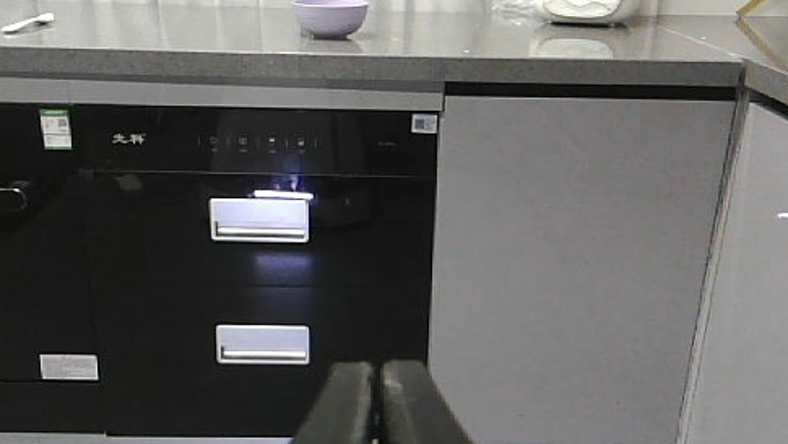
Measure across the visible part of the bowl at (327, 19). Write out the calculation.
Actual size ≈ 11.4 cm
Edges: (296, 19), (364, 19)
Size in the image = 364 - 296 = 68 px
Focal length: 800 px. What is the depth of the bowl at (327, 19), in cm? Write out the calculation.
Depth = focal length × actual size / size in the image = 800 × 11.4 / 68 = 134.1 cm
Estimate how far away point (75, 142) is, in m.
1.292
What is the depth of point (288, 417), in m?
1.484
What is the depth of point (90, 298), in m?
1.390
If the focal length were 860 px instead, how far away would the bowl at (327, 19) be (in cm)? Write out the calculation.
Depth = focal length × actual size / size in the image = 860 × 11.4 / 68 = 144.2 cm
